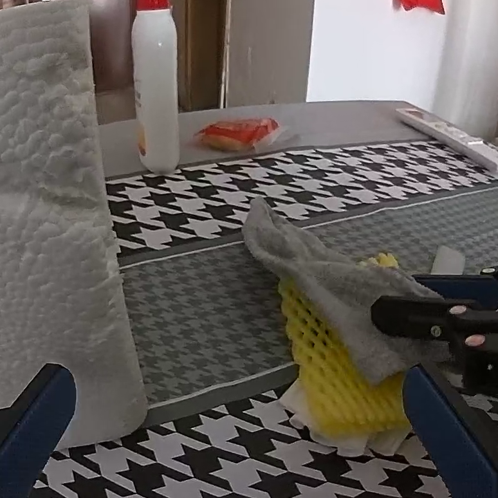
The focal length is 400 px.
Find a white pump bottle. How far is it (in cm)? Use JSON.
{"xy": [156, 80], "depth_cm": 30.2}
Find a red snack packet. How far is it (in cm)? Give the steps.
Location: (239, 134)
Opposite edges: (197, 138), (277, 133)
Apparent size = √((277 − 197)² + (138 − 133)²) = 80 px
Real size ≈ 8.3 cm
Depth = focal length × real size ÷ apparent size = 400 × 8.3 ÷ 80 = 41.5 cm
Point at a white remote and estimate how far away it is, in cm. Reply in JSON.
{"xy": [454, 138], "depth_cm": 44.1}
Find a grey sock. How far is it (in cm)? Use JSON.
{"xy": [325, 285], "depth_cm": 19.4}
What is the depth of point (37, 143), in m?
0.076
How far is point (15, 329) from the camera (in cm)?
10.0
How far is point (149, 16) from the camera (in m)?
0.279
